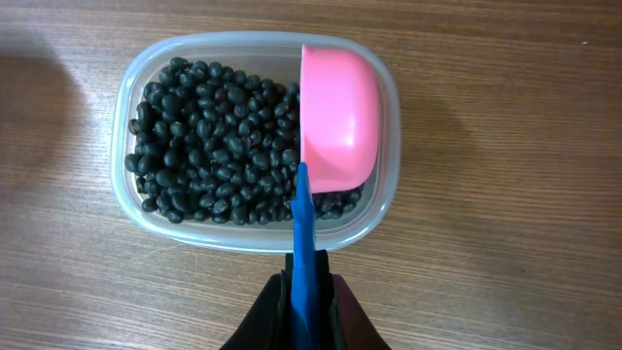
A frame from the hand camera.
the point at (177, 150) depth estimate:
182 mm
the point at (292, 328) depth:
72 mm
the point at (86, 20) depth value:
267 mm
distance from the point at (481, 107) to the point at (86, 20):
330 mm
